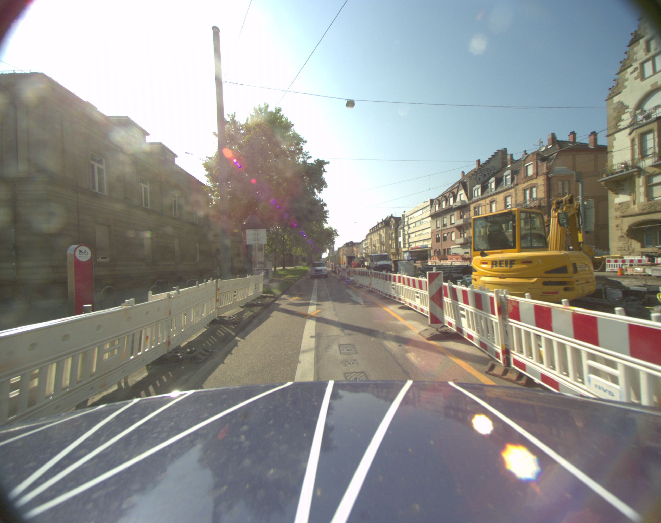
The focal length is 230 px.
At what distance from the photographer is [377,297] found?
10.6m

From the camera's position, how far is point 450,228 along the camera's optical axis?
49321 millimetres

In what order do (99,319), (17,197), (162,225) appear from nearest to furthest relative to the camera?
(99,319) < (17,197) < (162,225)

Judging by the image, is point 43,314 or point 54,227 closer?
point 43,314

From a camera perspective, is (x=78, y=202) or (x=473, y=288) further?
(x=78, y=202)

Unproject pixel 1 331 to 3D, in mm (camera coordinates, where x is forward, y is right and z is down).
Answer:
(5967, -8493, 1733)

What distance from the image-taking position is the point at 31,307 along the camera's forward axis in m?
9.66

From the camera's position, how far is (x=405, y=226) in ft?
239

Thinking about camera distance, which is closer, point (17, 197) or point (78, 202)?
point (17, 197)

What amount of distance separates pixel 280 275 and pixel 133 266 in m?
15.1

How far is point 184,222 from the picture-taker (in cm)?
2050

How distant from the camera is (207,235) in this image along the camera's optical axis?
83.0ft

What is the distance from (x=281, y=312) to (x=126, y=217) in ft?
45.0

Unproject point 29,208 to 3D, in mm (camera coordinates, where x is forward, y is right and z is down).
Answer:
(10254, -13344, -2433)

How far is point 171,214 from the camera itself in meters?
19.2

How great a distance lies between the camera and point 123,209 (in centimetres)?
1439

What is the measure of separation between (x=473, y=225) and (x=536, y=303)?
2.24 m

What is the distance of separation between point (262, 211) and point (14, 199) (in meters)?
17.0

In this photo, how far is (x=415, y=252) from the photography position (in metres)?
71.5

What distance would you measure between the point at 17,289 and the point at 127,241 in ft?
16.8

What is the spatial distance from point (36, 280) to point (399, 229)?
7841 centimetres

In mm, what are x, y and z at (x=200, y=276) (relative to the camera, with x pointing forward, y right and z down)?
(23531, -13354, 1294)

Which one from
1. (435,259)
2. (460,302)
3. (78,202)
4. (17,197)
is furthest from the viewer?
(435,259)
